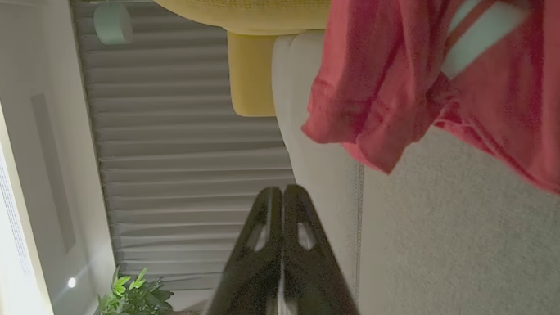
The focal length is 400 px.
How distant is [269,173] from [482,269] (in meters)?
3.925

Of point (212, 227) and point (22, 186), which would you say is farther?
point (212, 227)

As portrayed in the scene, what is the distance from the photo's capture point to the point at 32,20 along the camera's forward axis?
347.2 cm

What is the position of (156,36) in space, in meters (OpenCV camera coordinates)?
(-1.131, -1.112, 3.722)

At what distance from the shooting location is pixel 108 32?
3120 mm

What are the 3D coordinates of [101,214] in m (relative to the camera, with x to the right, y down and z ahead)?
(-1.845, 0.595, 4.155)

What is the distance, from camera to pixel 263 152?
4069 mm

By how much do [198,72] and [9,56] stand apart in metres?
1.521

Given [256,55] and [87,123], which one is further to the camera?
[87,123]

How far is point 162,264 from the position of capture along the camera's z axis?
436.6cm

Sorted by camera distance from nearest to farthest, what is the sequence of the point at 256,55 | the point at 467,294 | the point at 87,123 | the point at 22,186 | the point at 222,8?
the point at 467,294 → the point at 222,8 → the point at 256,55 → the point at 22,186 → the point at 87,123

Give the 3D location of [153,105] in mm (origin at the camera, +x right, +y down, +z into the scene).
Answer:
(-1217, -503, 3892)

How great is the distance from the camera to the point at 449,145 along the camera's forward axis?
9.08 inches

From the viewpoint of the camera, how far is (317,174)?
2.842 ft

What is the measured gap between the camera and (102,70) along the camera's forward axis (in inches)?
149.67

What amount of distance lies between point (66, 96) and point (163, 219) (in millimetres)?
1525

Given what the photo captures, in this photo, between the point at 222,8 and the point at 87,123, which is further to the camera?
the point at 87,123

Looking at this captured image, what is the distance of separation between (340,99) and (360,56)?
0.053 feet

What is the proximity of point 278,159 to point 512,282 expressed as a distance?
389.9 cm

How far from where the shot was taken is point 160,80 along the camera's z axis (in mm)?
3833

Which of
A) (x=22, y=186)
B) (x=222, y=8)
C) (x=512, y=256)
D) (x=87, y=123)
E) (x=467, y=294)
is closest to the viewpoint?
(x=512, y=256)

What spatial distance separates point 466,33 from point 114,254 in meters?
4.688

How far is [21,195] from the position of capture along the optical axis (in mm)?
3197
